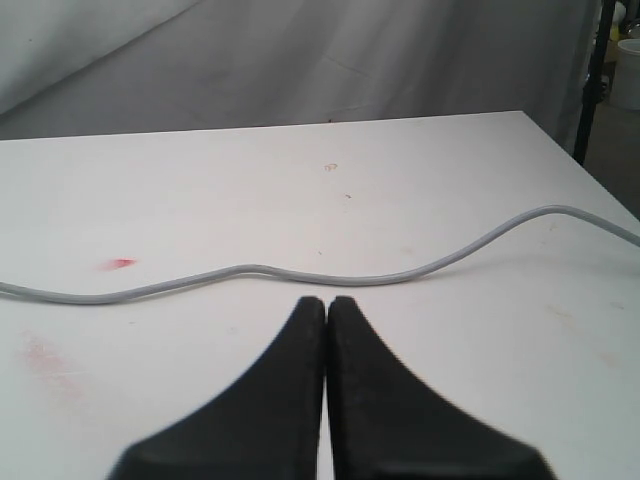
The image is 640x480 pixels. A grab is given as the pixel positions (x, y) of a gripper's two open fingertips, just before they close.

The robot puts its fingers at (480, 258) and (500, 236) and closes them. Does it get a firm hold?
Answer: No

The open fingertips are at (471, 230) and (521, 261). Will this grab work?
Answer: Yes

